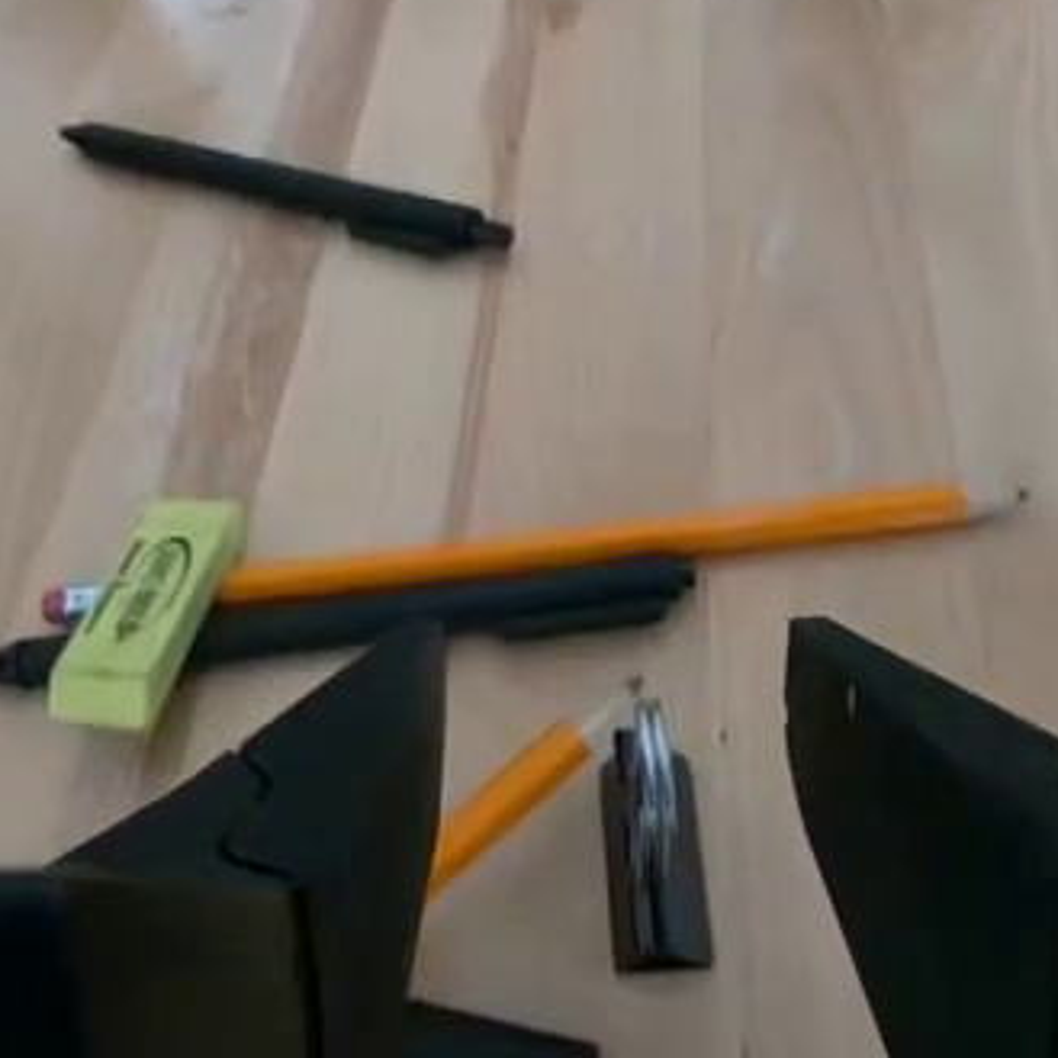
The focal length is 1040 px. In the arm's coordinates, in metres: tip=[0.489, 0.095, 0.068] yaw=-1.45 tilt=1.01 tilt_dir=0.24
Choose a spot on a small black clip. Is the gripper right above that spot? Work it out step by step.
Small black clip: at (651, 834)
Spot straight below the gripper: (648, 836)
Offset right in the picture ≈ 0.001 m
Offset up in the picture ≈ 0.000 m
Picture right, in the arm's axes = (cos(yaw), sin(yaw)) = (cos(-1.45), sin(-1.45)) = (0.121, -0.993)
Picture up, in the arm's axes = (-sin(yaw), cos(yaw)) = (0.993, 0.121)
Move = offset right · picture right + offset up · picture up = 0.001 · (0.121, -0.993) + 0.000 · (0.993, 0.121) = (0.000, -0.001) m
Target = tip + move = (0.489, 0.095) + (0.000, -0.001) = (0.489, 0.094) m
Length of the move = √(0.000² + (-0.001)²) = 0.001 m
Lined up (within 0.02 m)? 0.001 < 0.02, so yes
